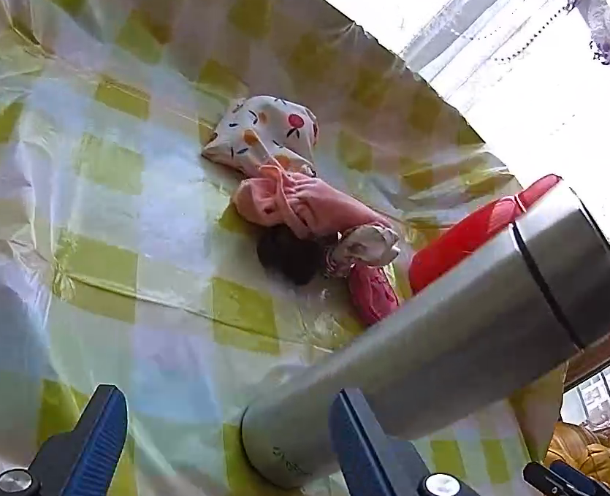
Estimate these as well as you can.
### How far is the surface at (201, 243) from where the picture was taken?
33.4 cm

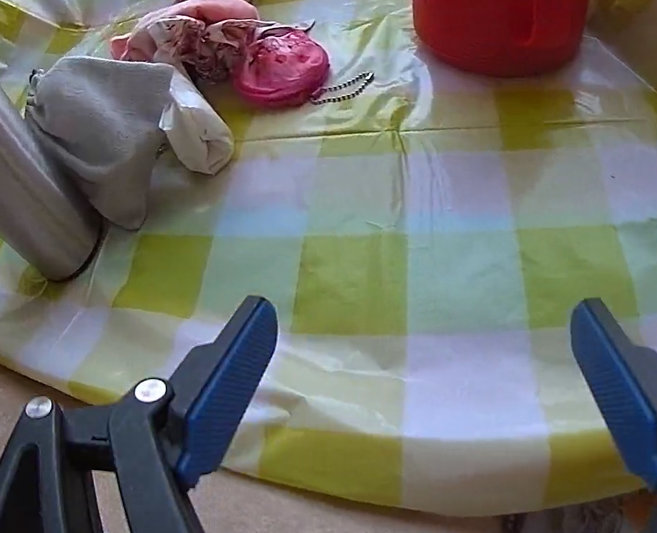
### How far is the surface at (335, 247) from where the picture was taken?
22.9 cm

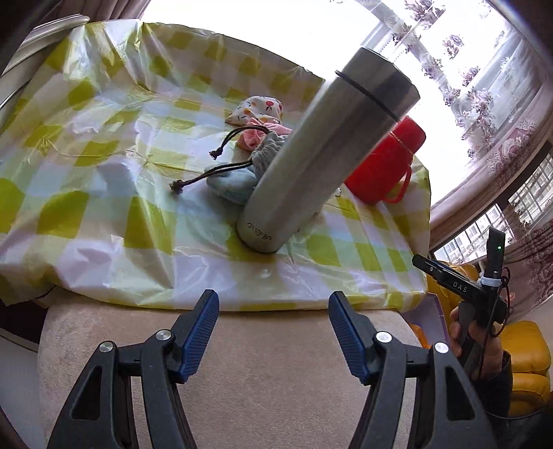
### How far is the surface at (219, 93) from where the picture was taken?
44.0 cm

